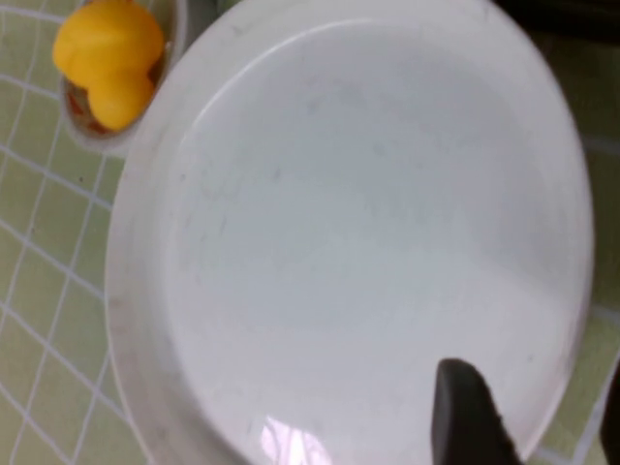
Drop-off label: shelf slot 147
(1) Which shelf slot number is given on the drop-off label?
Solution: The drop-off label gives shelf slot 147.
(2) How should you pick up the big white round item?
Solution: Grip it gently by the rim and keep it level
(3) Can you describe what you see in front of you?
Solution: A large, empty white plate or shallow dish fills most of the view. At the upper left, a small container holds something rounded and yellow-orange. Dark gripper fingers show at the lower right, and the image is somewhat blurry.
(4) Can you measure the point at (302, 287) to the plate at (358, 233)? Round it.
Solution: 0.03 m.
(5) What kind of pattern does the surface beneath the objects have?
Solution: Green with pale crossing lines
